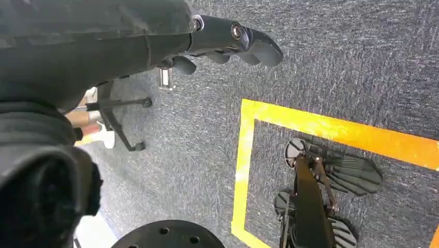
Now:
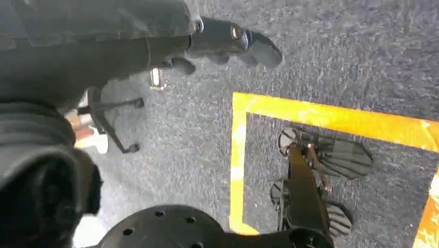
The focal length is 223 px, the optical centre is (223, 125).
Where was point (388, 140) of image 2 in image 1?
[400, 159]
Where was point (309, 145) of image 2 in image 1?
[317, 158]
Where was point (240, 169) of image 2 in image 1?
[245, 176]
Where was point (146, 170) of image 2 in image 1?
[151, 169]
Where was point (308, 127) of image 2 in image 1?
[317, 139]
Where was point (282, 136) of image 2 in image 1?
[290, 146]
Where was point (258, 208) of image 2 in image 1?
[261, 216]
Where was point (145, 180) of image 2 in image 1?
[149, 178]
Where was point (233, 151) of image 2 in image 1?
[239, 157]
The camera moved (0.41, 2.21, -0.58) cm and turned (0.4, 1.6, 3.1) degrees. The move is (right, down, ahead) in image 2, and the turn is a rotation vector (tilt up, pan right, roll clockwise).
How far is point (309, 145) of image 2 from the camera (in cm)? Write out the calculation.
Match in image 1: (317, 158)
Lens distortion: small
Corrected for the turn = (317, 158) rotated by (-0.4, -1.6, -3.1) degrees = (312, 154)
Disparity in y = 154 - 145 = 9 px, too small to triangulate
Estimated depth: about 56.1 cm
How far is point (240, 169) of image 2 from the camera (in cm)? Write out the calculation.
Match in image 1: (245, 176)
Lens distortion: small
Corrected for the turn = (245, 176) rotated by (-0.4, -1.6, -3.1) degrees = (242, 176)
Disparity in y = 176 - 169 = 7 px, too small to triangulate
Estimated depth: about 72.0 cm
